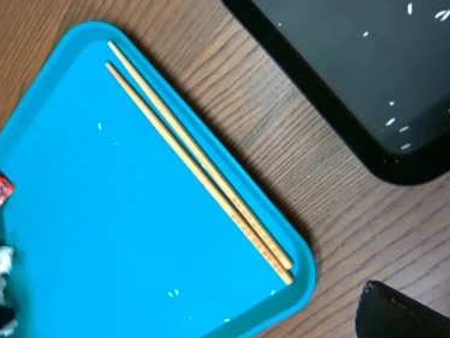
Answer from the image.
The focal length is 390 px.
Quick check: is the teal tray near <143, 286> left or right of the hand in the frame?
left
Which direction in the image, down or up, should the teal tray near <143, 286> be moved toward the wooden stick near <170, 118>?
up
